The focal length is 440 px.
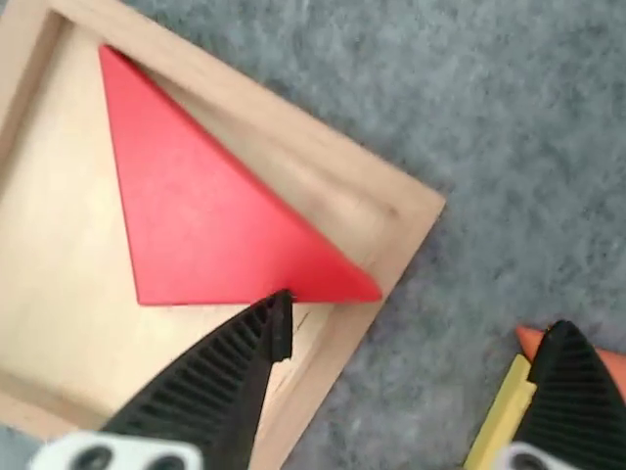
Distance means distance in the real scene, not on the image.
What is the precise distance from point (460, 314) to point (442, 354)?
1.6 centimetres

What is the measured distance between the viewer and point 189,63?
0.432ft

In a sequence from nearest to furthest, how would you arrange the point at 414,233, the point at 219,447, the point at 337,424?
the point at 219,447 → the point at 414,233 → the point at 337,424

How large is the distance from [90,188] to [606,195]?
0.548ft

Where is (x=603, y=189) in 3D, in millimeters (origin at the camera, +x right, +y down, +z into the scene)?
(96, -13, 144)

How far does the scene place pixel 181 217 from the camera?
136 millimetres

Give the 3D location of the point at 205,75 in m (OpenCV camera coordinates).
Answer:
(-0.030, -0.046, 0.132)

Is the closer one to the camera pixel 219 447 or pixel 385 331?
pixel 219 447

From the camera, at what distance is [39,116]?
0.14 m

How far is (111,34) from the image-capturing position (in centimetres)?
13.0

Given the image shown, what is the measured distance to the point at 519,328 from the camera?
152 millimetres

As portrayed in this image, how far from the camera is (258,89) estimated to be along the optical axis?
13.2 cm

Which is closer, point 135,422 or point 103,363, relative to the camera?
point 135,422

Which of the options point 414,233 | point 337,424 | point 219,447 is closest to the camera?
point 219,447

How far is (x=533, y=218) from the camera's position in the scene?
0.15 metres

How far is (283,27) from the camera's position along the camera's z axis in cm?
13.7

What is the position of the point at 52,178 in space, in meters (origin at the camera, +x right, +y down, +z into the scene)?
(-0.082, -0.016, 0.143)

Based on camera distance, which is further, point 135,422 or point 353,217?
point 353,217

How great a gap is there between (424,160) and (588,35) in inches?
2.40

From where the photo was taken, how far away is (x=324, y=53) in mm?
139

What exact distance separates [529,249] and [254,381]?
0.10 metres

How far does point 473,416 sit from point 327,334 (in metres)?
0.06

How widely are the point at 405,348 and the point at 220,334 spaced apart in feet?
0.25
